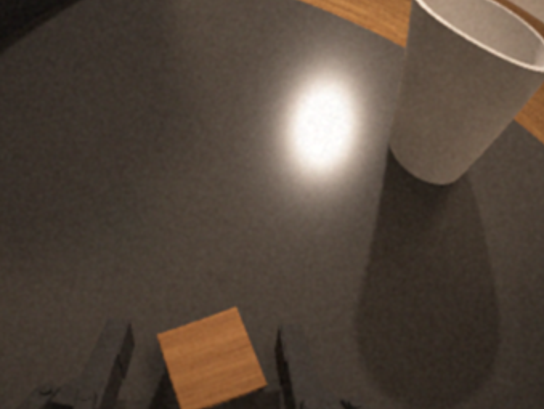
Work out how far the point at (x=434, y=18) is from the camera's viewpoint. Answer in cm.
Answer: Roughly 14 cm.
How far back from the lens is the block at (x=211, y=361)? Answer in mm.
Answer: Roughly 123 mm.
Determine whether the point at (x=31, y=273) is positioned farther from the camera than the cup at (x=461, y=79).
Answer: Yes.
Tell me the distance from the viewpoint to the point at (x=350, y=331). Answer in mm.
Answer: Roughly 167 mm.
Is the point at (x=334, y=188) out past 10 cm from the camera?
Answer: Yes.
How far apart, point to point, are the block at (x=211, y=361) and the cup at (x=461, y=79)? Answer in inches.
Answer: Roughly 7 in.
